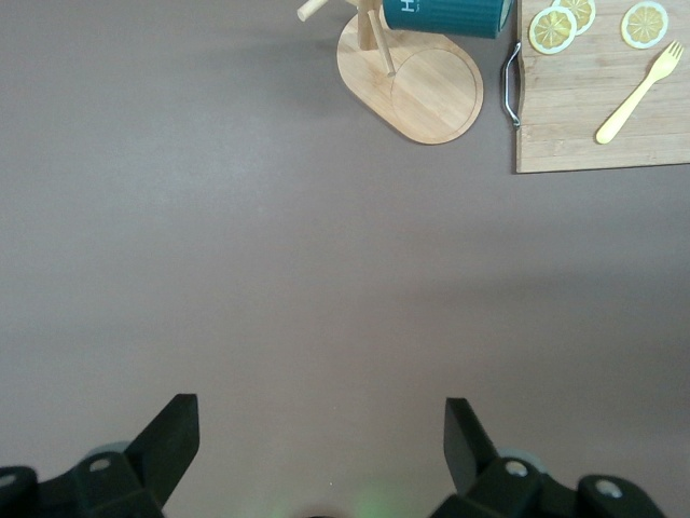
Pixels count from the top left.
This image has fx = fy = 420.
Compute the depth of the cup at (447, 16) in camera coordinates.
Its depth is about 33.9 centimetres.

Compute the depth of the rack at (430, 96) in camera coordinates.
Its depth is about 58.1 centimetres.

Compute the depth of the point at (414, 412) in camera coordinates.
Its depth is about 67.3 centimetres.

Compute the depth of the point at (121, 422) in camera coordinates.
Its depth is about 68.0 centimetres.

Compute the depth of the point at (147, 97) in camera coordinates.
Its depth is about 59.4 centimetres.

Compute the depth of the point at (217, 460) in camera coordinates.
Its depth is about 69.1 centimetres.

